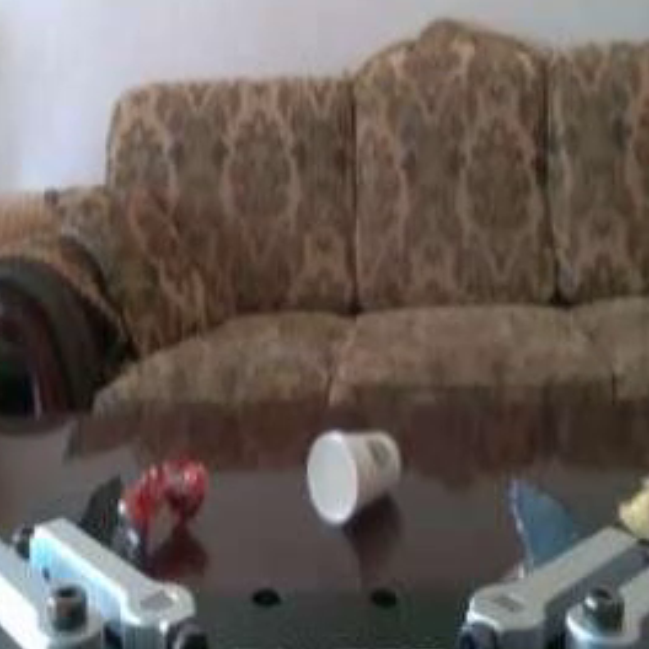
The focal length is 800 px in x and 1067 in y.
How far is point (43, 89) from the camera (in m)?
2.772
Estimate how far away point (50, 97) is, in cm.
276.8
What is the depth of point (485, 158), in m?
2.203
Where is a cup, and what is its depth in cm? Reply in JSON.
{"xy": [352, 468], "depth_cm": 89.3}
